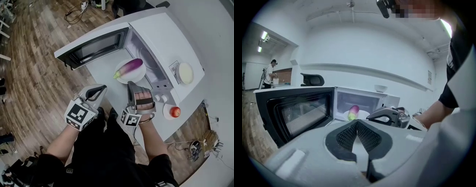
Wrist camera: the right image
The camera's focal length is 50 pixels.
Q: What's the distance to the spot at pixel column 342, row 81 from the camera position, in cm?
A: Looks like 145.4 centimetres.
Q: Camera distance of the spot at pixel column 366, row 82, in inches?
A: I'd say 56.7 inches.
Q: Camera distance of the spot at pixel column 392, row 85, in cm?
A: Roughly 143.1 centimetres from the viewpoint.
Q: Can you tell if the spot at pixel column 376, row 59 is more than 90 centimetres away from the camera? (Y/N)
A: Y.
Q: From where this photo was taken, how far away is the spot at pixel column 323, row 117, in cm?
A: The camera is 28.5 centimetres from the spot at pixel column 323, row 117.
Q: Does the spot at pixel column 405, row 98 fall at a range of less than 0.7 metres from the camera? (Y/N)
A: N.
